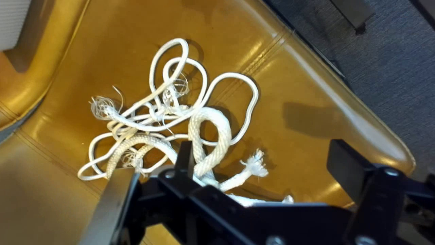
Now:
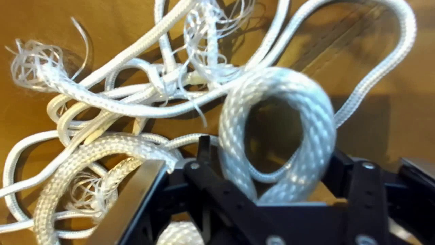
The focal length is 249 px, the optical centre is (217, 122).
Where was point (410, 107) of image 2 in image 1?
[263, 118]
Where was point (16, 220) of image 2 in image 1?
[97, 173]
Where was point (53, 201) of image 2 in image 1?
[114, 164]
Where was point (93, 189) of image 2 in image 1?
[132, 157]
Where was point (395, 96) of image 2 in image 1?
[257, 114]
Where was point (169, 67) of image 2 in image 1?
[158, 106]
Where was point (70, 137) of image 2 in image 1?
[118, 136]
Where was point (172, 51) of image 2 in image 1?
[159, 98]
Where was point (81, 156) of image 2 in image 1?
[125, 145]
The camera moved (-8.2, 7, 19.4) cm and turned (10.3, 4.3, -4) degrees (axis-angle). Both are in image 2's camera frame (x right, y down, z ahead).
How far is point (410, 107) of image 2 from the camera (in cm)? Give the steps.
Same point in image 1: (263, 118)
Lens distortion: small
Without the rotation = (263, 118) rotated by (-10.3, -4.3, 4) degrees = (243, 166)
Parallax in x = 243 - 410 = -167 px
Pixels from centre = 243 - 217 = 26 px
Depth = (focal length * move right - pixels from centre * move ahead) / parallax = (249 * (-8.2) - 26 * 19.4) / (-167) = (-2041.8 - 504.4) / (-167) = -2546.2 / (-167) = 15.2 cm
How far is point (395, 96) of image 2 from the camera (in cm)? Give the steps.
Same point in image 1: (257, 114)
Lens distortion: small
Without the rotation = (257, 114) rotated by (-10.3, -4.3, 4) degrees = (237, 161)
Parallax in x = 237 - 395 = -158 px
Pixels from centre = 237 - 217 = 20 px
Depth = (focal length * move right - pixels from centre * move ahead) / parallax = (249 * (-8.2) - 20 * 19.4) / (-158) = (-2041.8 - 388) / (-158) = -2429.8 / (-158) = 15.4 cm
